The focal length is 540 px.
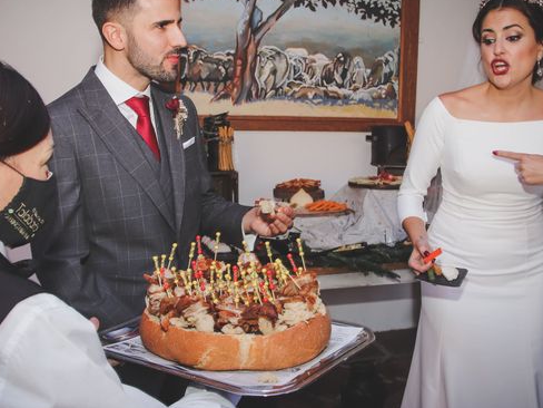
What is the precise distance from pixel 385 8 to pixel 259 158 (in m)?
1.68

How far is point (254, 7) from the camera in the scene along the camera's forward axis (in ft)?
14.2

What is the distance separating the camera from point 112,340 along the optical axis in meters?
1.68

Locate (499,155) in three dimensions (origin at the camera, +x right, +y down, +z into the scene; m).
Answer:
(0.91, -0.19, 2.21)

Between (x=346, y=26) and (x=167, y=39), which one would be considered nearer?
(x=167, y=39)

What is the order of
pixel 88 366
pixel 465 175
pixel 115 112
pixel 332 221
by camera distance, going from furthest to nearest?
1. pixel 332 221
2. pixel 465 175
3. pixel 115 112
4. pixel 88 366

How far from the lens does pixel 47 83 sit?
4.08m

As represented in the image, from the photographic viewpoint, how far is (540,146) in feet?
8.08

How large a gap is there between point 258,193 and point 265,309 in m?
3.04

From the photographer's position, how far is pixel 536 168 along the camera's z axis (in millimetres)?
2212

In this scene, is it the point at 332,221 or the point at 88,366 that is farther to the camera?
the point at 332,221

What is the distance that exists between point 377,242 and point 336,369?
1104mm

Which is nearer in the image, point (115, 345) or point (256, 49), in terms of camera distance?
point (115, 345)

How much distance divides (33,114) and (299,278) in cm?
116

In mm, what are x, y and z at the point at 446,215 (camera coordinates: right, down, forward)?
(831, 54, 2617)

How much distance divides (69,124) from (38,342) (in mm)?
1217

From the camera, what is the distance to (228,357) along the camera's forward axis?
5.09 ft

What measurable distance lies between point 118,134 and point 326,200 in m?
2.84

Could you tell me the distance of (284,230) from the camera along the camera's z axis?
2168mm

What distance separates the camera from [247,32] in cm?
433

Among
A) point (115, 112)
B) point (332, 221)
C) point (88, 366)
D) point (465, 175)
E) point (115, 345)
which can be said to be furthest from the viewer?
point (332, 221)

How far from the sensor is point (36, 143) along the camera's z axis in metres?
1.14

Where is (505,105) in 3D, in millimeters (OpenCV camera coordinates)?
(1070, -451, 2517)
